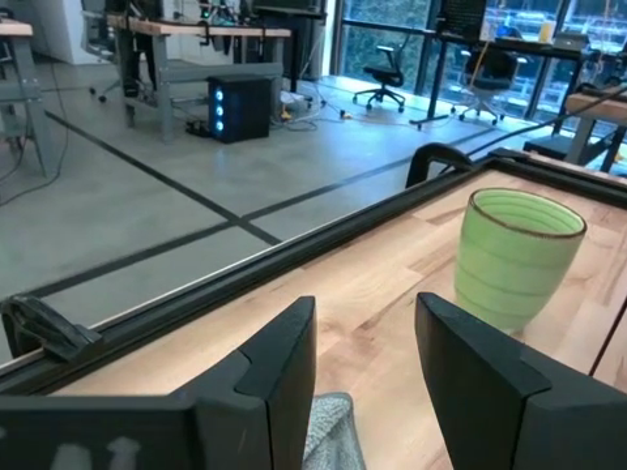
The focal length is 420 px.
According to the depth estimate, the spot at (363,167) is 3.33 meters from the camera.
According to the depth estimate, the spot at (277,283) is 0.39 meters from the camera.
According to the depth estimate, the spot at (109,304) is 1.65 meters from the camera.
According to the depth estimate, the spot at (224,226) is 2.29 meters from the camera.
